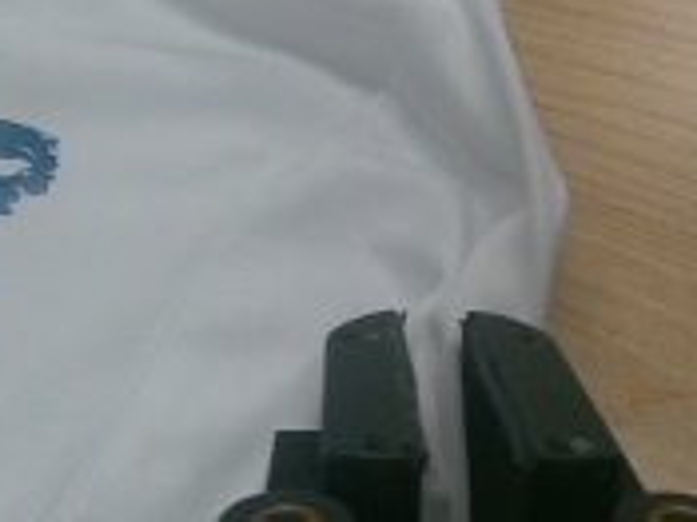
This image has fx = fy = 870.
depth of the surface at x=260, y=237
I need it in cm.
=> From where the picture was taken, the surface at x=260, y=237 is about 12.1 cm away.
depth check: the surface at x=169, y=328 vs the surface at x=483, y=508, which is farther
=> Between the surface at x=169, y=328 and the surface at x=483, y=508, the one lying at greater depth is the surface at x=169, y=328.
How far is the surface at x=260, y=237 located from the surface at x=304, y=133, in cm?
=> The surface at x=304, y=133 lies at a distance from the surface at x=260, y=237 of about 2.3 cm.
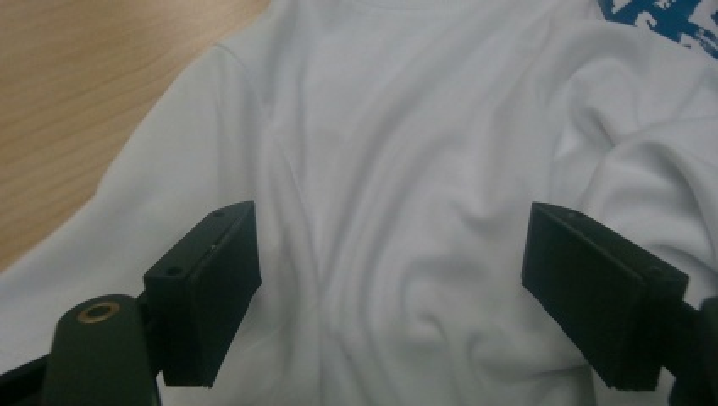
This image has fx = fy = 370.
depth of the surface at x=58, y=298
I need it in cm.
=> From where the picture was taken, the surface at x=58, y=298 is about 10.4 cm away.
depth check: the surface at x=249, y=32 vs the surface at x=220, y=120, which is farther
=> Between the surface at x=249, y=32 and the surface at x=220, y=120, the one lying at greater depth is the surface at x=249, y=32.
How far is the surface at x=529, y=98 located from the surface at x=515, y=54, in cm?
=> The surface at x=515, y=54 lies at a distance from the surface at x=529, y=98 of about 3.1 cm.
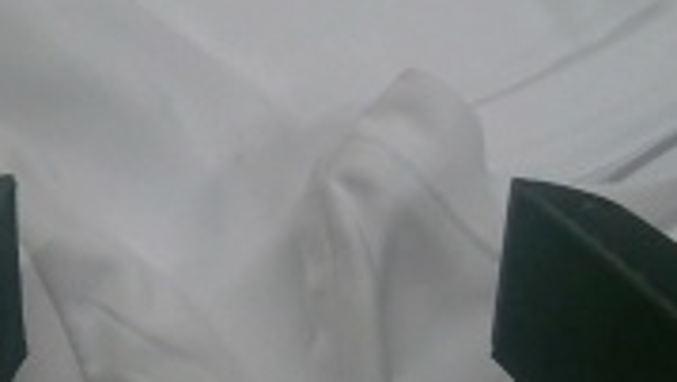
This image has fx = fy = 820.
depth of the surface at x=399, y=145
I need it in cm.
=> From where the picture was taken, the surface at x=399, y=145 is about 13.6 cm away.
depth check: the surface at x=451, y=376 vs the surface at x=561, y=289, which is farther
=> Between the surface at x=451, y=376 and the surface at x=561, y=289, the one lying at greater depth is the surface at x=451, y=376.
How far is the surface at x=527, y=32 located from the surface at x=399, y=145, in cm?
=> The surface at x=399, y=145 lies at a distance from the surface at x=527, y=32 of about 7.3 cm.
